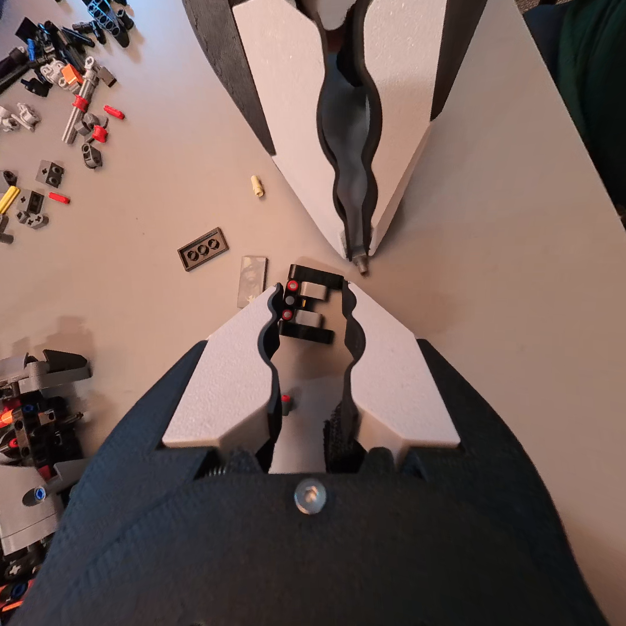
- Give the 3D distance separating the tan pin at (258, 185) and the light grey tile at (252, 281). Measure in inches. Tell me briefly.
- Just about 2.3 inches.
- Estimate the distance that separates the dark three-hole plate at (202, 249) and the small black assembly at (310, 305). Measure in inches. Tell me briefly.
- Around 3.2 inches.
- The point at (518, 10) is how far from the camera, in inches? Tell me briefly.
- The camera is 5.7 inches from the point at (518, 10).
- What distance separates the dark three-hole plate at (202, 249) from the camera, in inches? Tell me briefly.
- Close to 6.7 inches.
- how far is the part-built model at (34, 406) from the point at (74, 437) in real life
Measure in inches. Tell me briefly.
- roughly 1.2 inches
